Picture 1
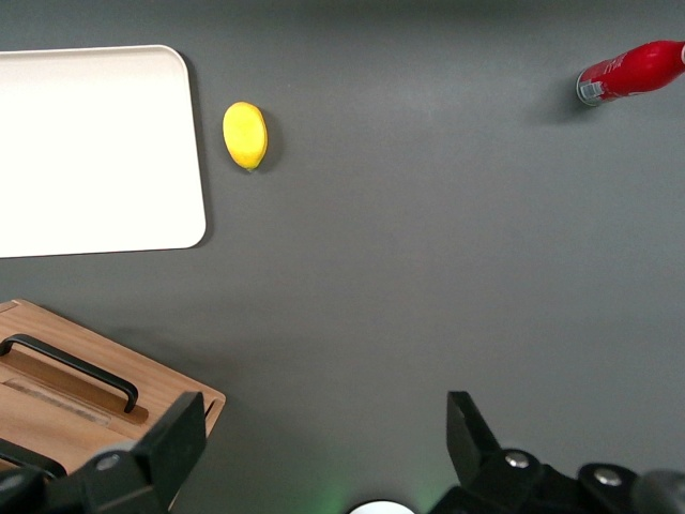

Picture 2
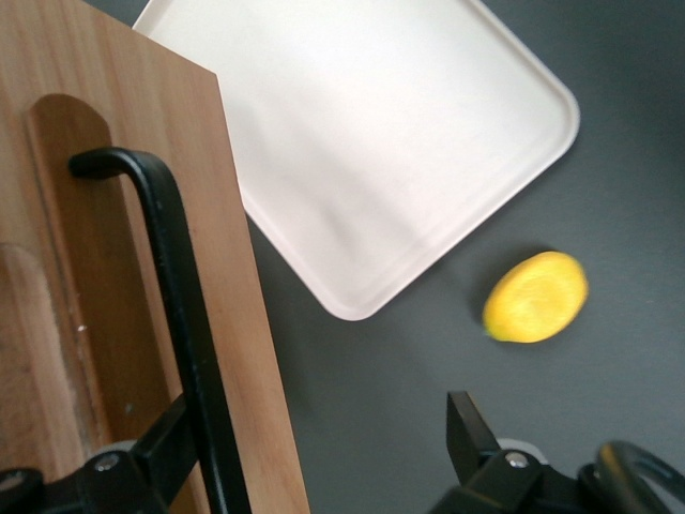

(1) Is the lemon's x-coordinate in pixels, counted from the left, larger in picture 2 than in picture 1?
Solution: Yes.
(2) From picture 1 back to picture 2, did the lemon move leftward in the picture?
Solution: No.
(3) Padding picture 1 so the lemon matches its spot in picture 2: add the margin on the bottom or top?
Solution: Top.
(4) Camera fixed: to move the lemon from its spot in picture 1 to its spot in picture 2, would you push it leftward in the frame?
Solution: No.
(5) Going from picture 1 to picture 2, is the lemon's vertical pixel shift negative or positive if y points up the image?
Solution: Negative.
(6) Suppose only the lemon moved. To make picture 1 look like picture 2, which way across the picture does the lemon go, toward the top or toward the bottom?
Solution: Toward the bottom.
